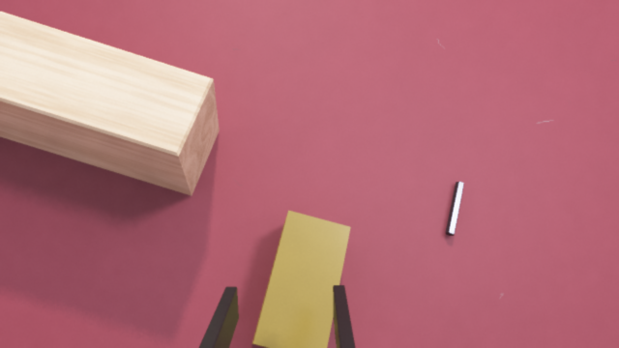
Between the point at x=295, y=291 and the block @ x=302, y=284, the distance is 4 mm.
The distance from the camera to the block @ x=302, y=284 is 177 mm.
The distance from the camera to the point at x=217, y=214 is 208 mm.
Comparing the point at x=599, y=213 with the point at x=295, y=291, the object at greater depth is the point at x=599, y=213.
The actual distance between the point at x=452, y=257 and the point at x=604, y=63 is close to 193 mm.
